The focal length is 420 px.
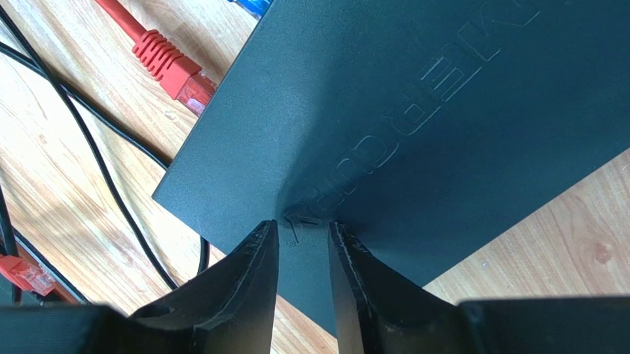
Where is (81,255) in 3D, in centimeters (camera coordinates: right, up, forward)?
(-13.5, -4.5, 24.0)

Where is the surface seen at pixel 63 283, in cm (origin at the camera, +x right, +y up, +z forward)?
(-15.7, -6.7, 25.8)

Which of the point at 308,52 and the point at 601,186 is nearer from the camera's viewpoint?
the point at 308,52

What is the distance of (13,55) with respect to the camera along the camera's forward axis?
175 millimetres

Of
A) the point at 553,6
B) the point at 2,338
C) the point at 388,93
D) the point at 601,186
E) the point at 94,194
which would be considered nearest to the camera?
the point at 2,338

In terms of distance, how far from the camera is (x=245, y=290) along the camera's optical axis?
8.5 cm

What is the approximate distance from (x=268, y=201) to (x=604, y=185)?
0.378 ft

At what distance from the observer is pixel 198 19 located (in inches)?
6.04

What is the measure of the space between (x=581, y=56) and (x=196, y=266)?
0.187 meters

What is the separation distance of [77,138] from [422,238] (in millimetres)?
163

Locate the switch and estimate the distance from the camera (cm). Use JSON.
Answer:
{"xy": [484, 76], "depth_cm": 11.4}

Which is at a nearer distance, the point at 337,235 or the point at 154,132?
the point at 337,235

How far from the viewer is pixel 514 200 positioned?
5.11 inches

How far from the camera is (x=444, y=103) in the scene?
0.393 ft

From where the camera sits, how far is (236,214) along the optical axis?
15.8cm

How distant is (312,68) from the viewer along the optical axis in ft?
0.406

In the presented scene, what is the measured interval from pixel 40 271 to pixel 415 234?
0.167 meters

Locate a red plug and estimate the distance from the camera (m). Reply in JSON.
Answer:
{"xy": [175, 63], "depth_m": 0.146}

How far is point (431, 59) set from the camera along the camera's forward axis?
4.53 inches
